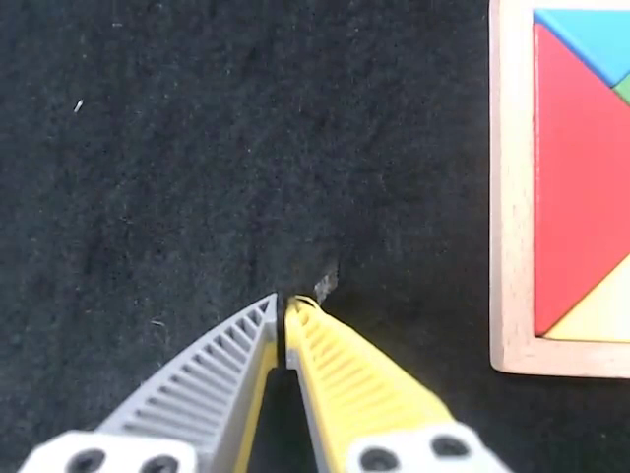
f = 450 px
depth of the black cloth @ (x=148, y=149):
14.4cm
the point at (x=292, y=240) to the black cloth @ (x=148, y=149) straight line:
5.5cm
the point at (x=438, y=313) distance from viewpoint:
13.5cm
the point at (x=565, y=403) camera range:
13.1cm
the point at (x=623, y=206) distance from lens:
13.3cm
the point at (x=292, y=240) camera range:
13.9cm
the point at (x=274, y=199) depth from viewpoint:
14.1cm
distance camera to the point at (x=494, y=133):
13.7cm
